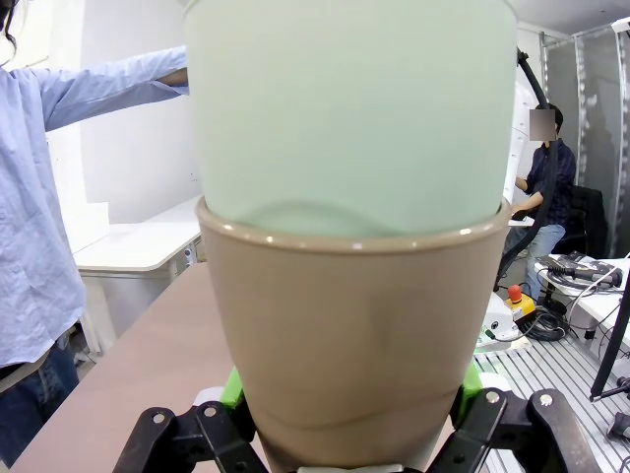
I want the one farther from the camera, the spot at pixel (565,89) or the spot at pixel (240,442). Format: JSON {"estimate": "spot at pixel (565,89)"}
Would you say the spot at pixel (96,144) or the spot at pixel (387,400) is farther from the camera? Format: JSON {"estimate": "spot at pixel (96,144)"}
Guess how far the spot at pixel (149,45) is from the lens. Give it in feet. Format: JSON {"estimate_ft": 7.5}
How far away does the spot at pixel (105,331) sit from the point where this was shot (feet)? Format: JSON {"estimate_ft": 6.3}
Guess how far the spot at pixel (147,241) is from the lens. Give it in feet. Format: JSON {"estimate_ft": 4.3}
